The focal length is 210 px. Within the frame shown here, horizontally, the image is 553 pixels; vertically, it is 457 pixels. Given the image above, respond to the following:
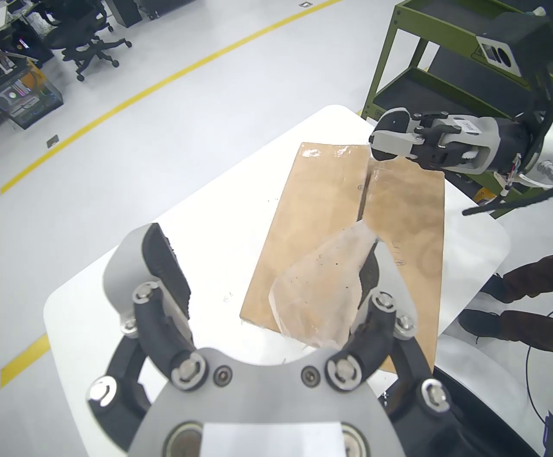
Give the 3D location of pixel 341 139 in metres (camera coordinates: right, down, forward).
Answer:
(0.202, -0.252, 0.566)

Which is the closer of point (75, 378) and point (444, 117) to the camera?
point (444, 117)

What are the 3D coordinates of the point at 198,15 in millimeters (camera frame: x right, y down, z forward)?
(-831, -2520, 2244)

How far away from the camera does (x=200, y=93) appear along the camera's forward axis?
65.81 inches

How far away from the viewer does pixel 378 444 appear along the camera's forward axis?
0.05 m

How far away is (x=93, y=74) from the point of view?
196.2cm

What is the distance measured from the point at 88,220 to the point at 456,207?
1811 millimetres

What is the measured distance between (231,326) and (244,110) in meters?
1.58

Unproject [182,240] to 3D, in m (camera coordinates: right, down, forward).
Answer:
(-0.210, 0.026, 0.502)

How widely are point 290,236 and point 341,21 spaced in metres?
2.80

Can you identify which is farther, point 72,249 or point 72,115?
point 72,115

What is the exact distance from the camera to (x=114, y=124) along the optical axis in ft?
5.30

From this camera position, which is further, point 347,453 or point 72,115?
point 72,115

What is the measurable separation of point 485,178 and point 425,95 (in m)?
0.46

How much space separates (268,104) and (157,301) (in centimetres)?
177.0

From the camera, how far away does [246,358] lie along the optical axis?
1.293 ft

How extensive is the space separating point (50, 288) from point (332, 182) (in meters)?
1.66

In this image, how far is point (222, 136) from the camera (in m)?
1.47

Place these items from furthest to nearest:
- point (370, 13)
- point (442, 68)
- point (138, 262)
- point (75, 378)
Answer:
point (370, 13), point (442, 68), point (75, 378), point (138, 262)

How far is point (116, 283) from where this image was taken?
0.08 metres

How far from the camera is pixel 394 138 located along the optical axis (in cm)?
22.6

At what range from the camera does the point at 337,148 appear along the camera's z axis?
34.7 centimetres

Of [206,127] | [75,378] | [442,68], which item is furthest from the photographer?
[206,127]
